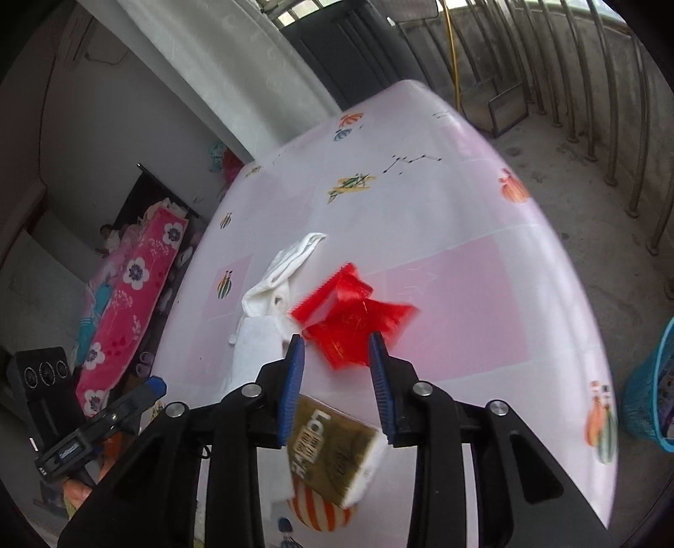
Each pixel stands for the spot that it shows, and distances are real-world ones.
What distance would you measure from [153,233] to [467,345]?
7.919ft

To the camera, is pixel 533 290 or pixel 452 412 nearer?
pixel 452 412

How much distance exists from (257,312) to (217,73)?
2.890 feet

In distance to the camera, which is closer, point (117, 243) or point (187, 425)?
point (187, 425)

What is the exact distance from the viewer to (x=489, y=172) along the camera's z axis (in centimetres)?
20.3

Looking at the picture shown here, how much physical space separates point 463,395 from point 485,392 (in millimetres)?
14

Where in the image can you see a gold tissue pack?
(333,447)

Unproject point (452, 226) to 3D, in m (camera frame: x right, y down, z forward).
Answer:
(0.098, -0.043, 0.198)

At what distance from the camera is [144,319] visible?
164.8cm

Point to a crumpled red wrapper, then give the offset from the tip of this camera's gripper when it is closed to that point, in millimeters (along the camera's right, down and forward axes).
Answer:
(354, 321), offset (13, -7, 51)

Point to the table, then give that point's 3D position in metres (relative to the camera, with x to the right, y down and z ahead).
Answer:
[442, 202], at (0.100, -0.070, 0.218)

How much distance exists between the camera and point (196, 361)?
304mm

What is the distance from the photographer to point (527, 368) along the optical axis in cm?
11.2

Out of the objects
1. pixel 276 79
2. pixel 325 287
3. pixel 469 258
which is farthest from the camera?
pixel 276 79

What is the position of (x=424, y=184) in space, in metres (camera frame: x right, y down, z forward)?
(0.093, -0.098, 0.245)

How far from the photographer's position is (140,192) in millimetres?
1974

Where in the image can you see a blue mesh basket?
[649, 392]

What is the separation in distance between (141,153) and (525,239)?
2585 mm

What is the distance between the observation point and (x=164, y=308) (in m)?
1.92

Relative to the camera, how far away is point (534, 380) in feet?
0.35

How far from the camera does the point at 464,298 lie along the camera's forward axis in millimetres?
162
